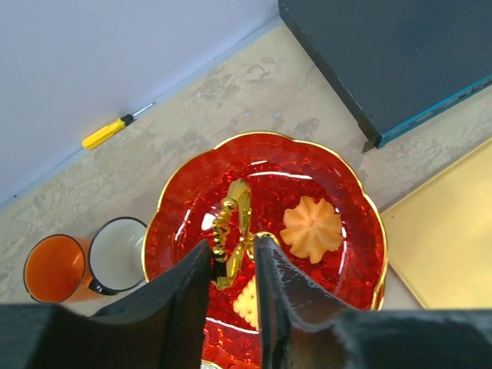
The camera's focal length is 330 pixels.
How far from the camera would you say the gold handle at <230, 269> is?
5.4 inches
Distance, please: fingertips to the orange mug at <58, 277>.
16.2 inches
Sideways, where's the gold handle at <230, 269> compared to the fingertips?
0.1 inches left
